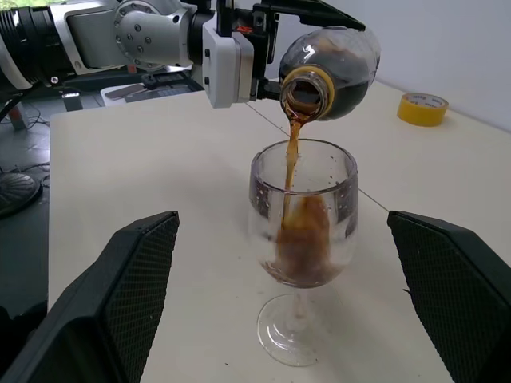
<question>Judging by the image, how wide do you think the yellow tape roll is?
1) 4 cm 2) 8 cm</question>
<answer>2</answer>
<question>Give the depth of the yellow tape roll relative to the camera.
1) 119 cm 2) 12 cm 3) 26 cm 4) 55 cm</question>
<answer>4</answer>
